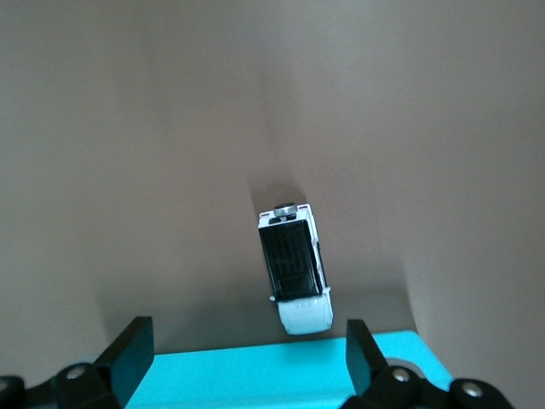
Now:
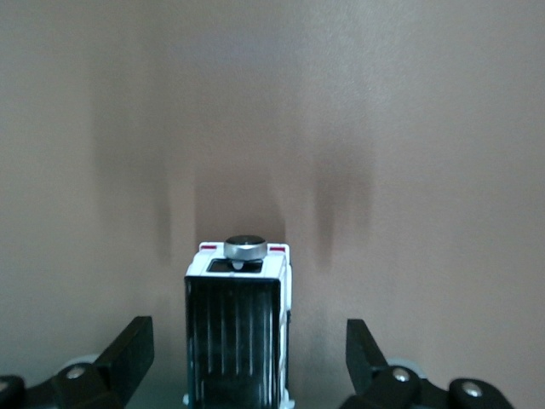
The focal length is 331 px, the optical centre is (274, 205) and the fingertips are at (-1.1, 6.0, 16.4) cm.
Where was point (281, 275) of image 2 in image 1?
[307, 218]
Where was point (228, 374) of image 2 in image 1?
[291, 273]
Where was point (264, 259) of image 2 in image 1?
[296, 213]
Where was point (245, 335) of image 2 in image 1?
[295, 251]
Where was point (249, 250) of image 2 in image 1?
[288, 210]
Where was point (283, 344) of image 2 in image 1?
[317, 257]
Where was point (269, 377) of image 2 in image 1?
[312, 271]
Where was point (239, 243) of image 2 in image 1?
[281, 207]
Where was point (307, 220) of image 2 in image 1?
[317, 188]
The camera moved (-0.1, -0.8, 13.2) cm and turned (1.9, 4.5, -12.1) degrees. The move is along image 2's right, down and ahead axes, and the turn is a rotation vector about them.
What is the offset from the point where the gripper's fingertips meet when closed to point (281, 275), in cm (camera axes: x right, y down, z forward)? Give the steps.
In image 1: (307, 218)
Lens distortion: small
Corrected for the turn = (307, 218) rotated by (-1.9, -4.5, 12.1) degrees = (277, 233)
Parallax in y = 233 - 275 = -42 px
Pixels from centre = 233 - 205 = 28 px
Depth = (focal length * move down - pixels from centre * move ahead) / parallax = (331 * (-0.8) - 28 * 13.2) / (-42) = (-264.8 - 369.6) / (-42) = -634.4 / (-42) = 15.1 cm
Right of the camera = (x - centre x) * depth / focal length = (281 - 274) * 15.1 / 331 = 0.3 cm
Down from the camera = (y - centre y) * depth / focal length = (275 - 205) * 15.1 / 331 = 3.2 cm
From the fingertips = (right, down, depth) - fingertips = (0.3, 3.2, 15.1) - (-1.1, 6.0, 16.4) = (1.4, -2.8, -1.3) cm
Between the fingers? no
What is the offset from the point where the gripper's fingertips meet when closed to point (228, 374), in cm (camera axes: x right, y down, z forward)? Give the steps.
In image 1: (291, 273)
Lens distortion: small
Corrected for the turn = (291, 273) rotated by (-1.9, -4.5, 12.1) degrees = (249, 284)
Parallax in y = 284 - 374 = -90 px
Pixels from centre = 284 - 205 = 79 px
Depth = (focal length * move down - pixels from centre * move ahead) / parallax = (331 * (-0.8) - 79 * 13.2) / (-90) = (-264.8 - 1042.8) / (-90) = -1307.6 / (-90) = 14.5 cm
Right of the camera = (x - centre x) * depth / focal length = (228 - 274) * 14.5 / 331 = -2.0 cm
Down from the camera = (y - centre y) * depth / focal length = (374 - 205) * 14.5 / 331 = 7.4 cm
From the fingertips = (right, down, depth) - fingertips = (-2.0, 7.4, 14.5) - (-1.1, 6.0, 16.4) = (-0.9, 1.4, -1.9) cm
Between the fingers? maybe
